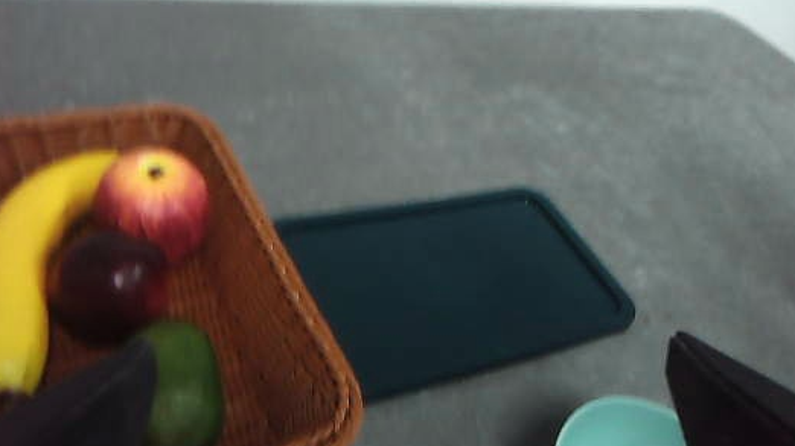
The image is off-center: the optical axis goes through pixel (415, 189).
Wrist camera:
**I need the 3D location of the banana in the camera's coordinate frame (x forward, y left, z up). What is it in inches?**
(16.1, 8.8, -0.7)

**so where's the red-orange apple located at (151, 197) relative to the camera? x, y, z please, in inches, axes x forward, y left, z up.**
(16.3, 6.2, -0.2)

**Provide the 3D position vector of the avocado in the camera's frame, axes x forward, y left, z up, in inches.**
(13.2, 4.4, -4.5)

